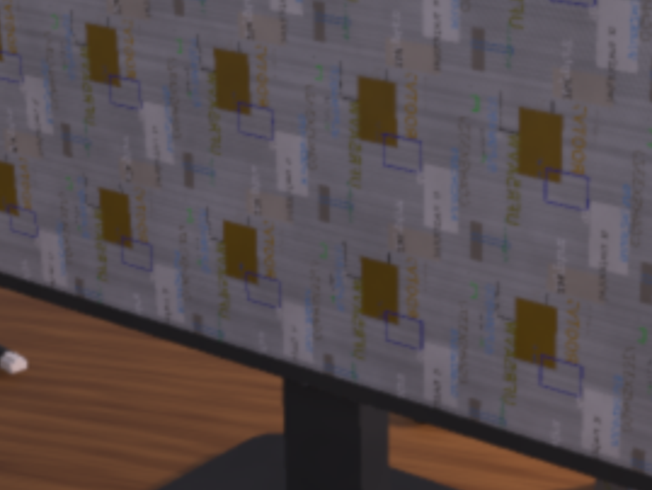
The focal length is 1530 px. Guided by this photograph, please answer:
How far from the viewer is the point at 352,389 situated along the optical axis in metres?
0.820

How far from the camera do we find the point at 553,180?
2.287ft

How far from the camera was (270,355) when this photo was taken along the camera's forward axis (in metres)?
0.852

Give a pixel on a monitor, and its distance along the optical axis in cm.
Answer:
(393, 110), 74.7 cm

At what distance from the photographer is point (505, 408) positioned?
2.476 ft

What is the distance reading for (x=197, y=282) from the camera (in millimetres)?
872

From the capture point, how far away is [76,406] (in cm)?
106.1

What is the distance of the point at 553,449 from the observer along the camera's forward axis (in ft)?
2.437

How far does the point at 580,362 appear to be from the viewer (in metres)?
0.717
